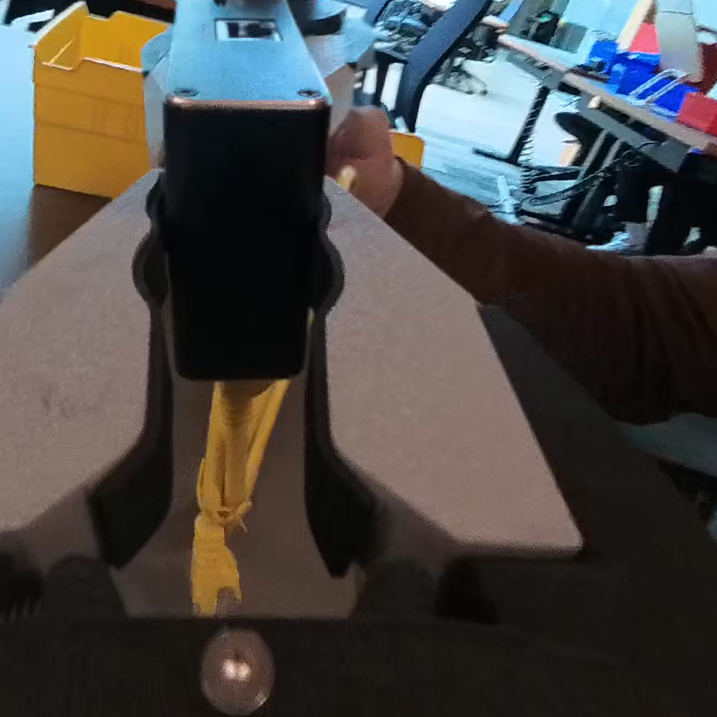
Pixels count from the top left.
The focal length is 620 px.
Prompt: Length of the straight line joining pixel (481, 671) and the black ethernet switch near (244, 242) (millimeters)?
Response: 74 mm

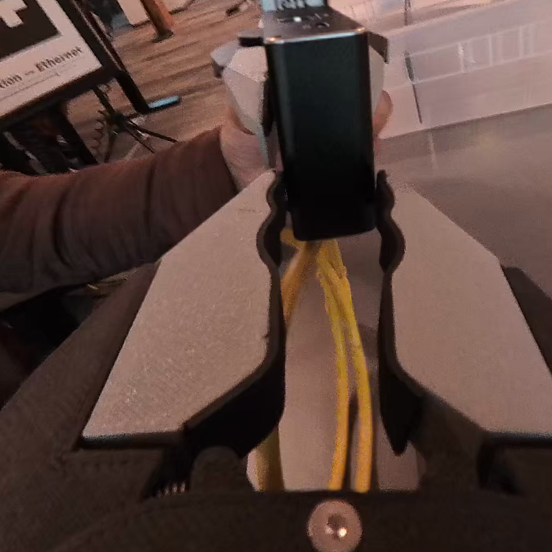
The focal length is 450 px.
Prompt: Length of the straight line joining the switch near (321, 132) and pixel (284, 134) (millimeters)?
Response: 10 mm

